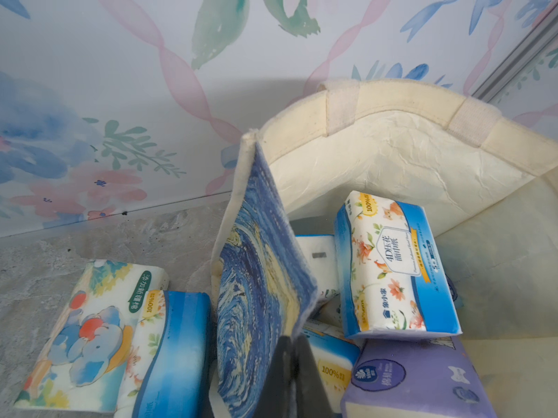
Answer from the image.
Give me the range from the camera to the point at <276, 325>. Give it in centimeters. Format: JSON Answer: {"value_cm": 10.9}
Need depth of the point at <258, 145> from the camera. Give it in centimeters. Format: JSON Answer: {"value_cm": 13.3}
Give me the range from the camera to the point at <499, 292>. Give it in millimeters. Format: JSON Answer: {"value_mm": 252}
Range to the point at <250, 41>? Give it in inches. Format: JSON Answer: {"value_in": 10.6}
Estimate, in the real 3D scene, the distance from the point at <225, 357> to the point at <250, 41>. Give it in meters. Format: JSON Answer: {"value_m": 0.307}
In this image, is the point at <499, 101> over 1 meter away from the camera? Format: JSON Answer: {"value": false}
